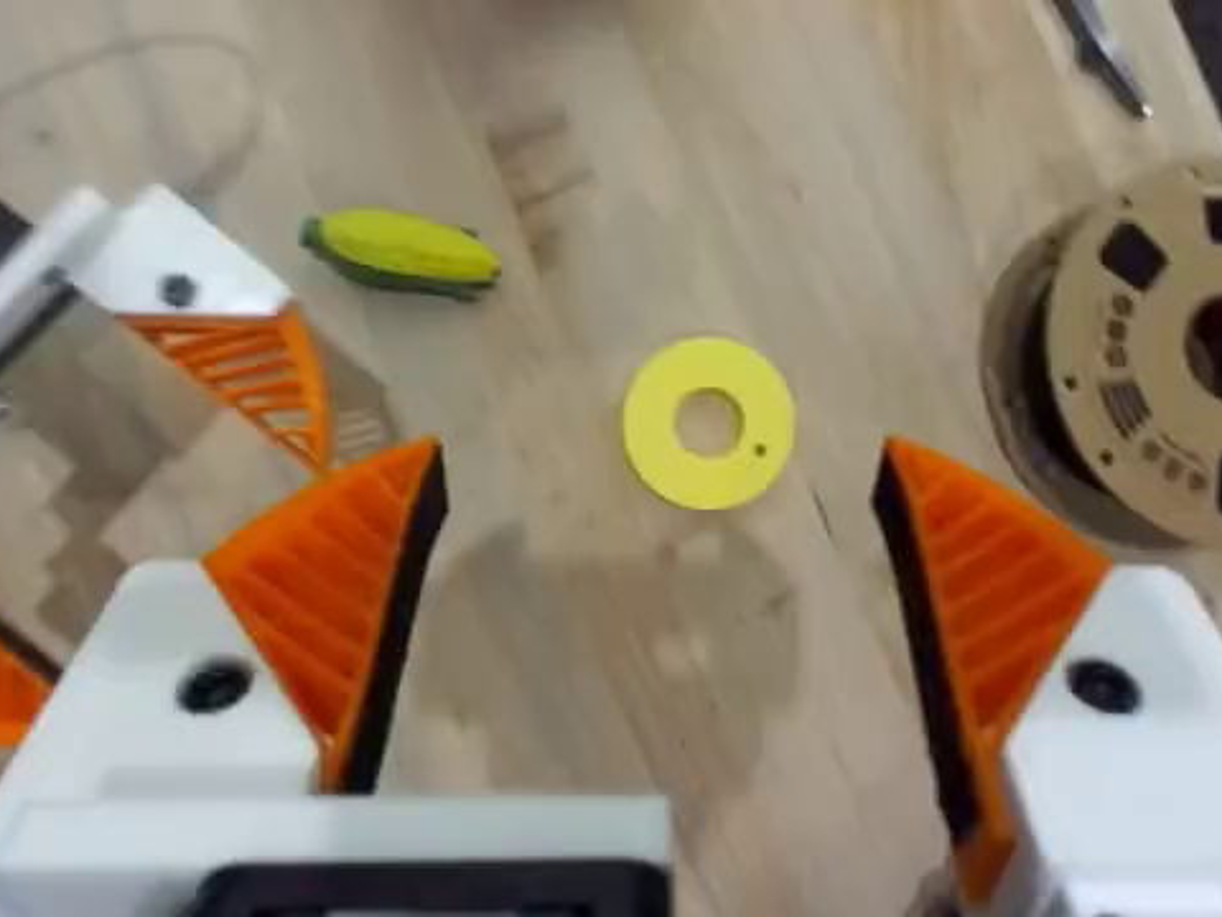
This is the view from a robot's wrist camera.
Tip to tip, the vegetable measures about 9 centimeters.
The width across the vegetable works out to 4 centimeters.
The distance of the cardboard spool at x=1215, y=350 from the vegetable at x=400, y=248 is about 42 centimeters.
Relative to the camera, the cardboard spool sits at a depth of 48 centimeters.
